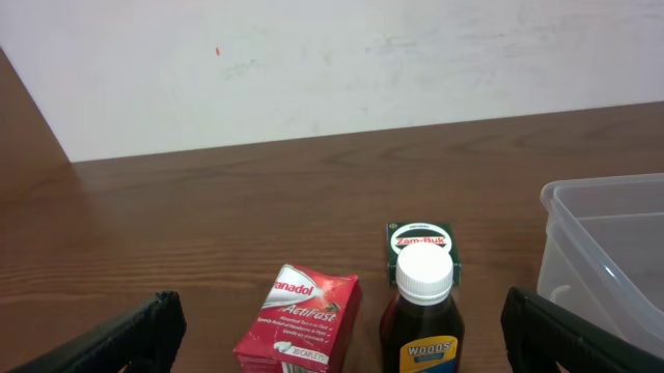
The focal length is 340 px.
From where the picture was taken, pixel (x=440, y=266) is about 0.178 m away.
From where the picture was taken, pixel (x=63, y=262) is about 0.400 m away.
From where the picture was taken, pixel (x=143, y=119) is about 0.609 m away.
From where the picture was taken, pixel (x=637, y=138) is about 0.482 m away.
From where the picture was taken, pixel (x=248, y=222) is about 0.425 m away.
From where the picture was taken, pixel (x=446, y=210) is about 0.395 m away.
